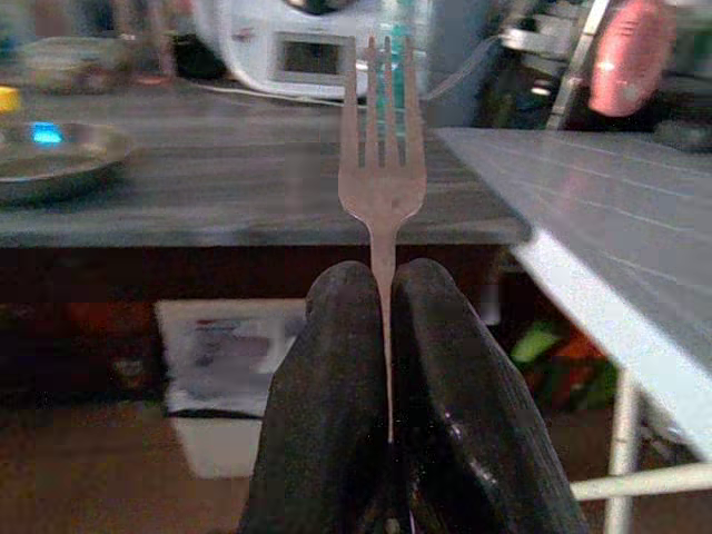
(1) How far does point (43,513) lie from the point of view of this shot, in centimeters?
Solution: 85 cm
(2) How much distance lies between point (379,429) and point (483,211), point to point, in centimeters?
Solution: 38 cm
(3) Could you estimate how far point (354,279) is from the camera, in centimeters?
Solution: 8 cm
